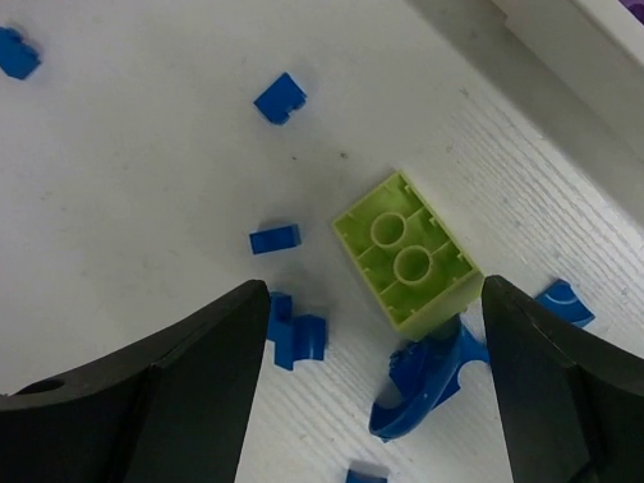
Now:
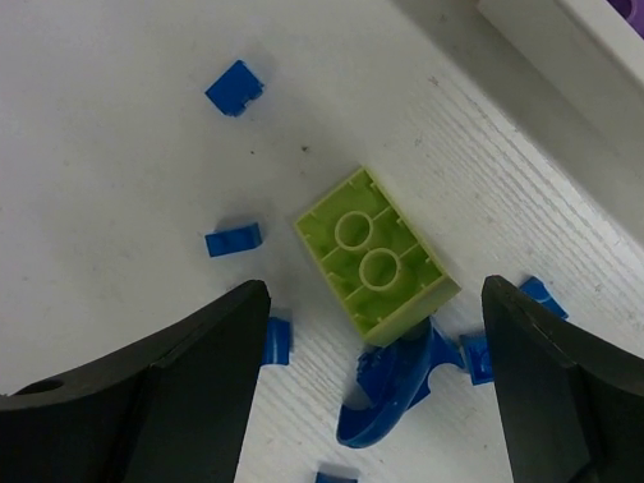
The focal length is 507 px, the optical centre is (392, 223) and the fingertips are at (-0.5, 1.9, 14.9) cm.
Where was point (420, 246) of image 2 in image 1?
[452, 242]
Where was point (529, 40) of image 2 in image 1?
[555, 52]
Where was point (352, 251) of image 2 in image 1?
[386, 248]
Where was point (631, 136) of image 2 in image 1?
out of view
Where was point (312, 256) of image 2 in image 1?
[349, 253]
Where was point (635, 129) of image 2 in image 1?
out of view
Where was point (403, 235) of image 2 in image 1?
[435, 233]
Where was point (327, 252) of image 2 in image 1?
[363, 250]
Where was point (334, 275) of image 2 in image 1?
[369, 271]
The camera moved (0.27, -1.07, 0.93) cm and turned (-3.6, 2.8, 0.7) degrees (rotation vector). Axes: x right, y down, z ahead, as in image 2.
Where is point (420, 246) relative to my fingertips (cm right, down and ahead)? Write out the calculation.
In image 1: (452, 242)
Lens distortion: small
With the camera's turn undone = (452, 242) rotated by (3.6, -2.8, -0.7) degrees = (427, 210)
Shift in y = 210 − 246 = -36 px
Pixels from centre = 210 − 223 = -13 px
Depth = (focal length × move down − pixels from centre × move ahead) / shift = (507 × (-1.07) − (-13) × 0.93) / (-36) = (-542.49 − (-12.09)) / (-36) = -530.4 / (-36) = 14.7 cm
Right of the camera = (x − centre x) × depth / focal length = (420 − 392) × 14.7 / 507 = 0.8 cm
Down from the camera = (y − centre y) × depth / focal length = (246 − 223) × 14.7 / 507 = 0.7 cm
Offset = (right, down, depth) − fingertips = (0.8, 0.7, 14.7) − (-0.5, 1.9, 14.9) = (1.3, -1.2, -0.2) cm
Between the fingers? maybe
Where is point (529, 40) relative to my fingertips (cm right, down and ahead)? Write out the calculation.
In image 1: (555, 52)
Lens distortion: small
With the camera's turn undone = (555, 52) rotated by (3.6, -2.8, -0.7) degrees = (529, 17)
Shift in y = 17 − 40 = -23 px
Pixels from centre = 17 − 223 = -206 px
Depth = (focal length × move down − pixels from centre × move ahead) / shift = (507 × (-1.07) − (-206) × 0.93) / (-23) = (-542.49 − (-191.58)) / (-23) = -350.91 / (-23) = 15.3 cm
Right of the camera = (x − centre x) × depth / focal length = (529 − 392) × 15.3 / 507 = 4.1 cm
Down from the camera = (y − centre y) × depth / focal length = (40 − 223) × 15.3 / 507 = -5.5 cm
Offset = (right, down, depth) − fingertips = (4.1, -5.5, 15.3) − (-0.5, 1.9, 14.9) = (4.6, -7.4, 0.4) cm
Between the fingers? no
